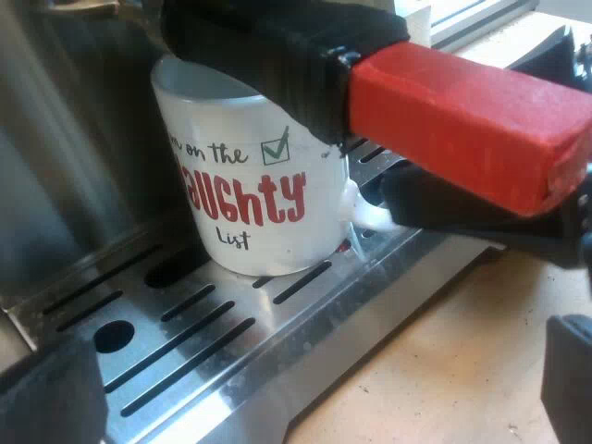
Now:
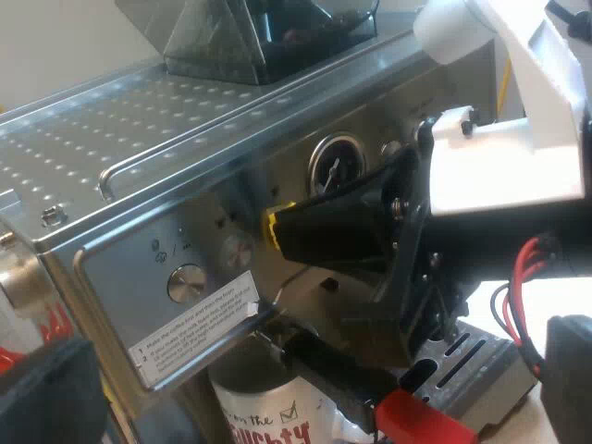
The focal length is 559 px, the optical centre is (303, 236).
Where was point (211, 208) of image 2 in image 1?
out of view
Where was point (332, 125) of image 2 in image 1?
out of view
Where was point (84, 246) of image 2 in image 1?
out of view
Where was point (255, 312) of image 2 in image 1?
out of view
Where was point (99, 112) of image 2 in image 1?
out of view
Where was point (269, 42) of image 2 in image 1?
out of view
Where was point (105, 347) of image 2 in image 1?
out of view
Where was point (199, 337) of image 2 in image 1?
out of view
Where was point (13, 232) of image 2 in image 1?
out of view
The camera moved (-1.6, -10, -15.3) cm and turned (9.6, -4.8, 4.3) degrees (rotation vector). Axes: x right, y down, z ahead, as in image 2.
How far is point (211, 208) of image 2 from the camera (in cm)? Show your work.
Match in image 1: out of view, so can't triangulate
Depth by eye ~ 25.7 cm
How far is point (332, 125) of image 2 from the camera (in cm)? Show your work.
Match in image 1: out of view, so can't triangulate
Depth by eye ~ 29.8 cm
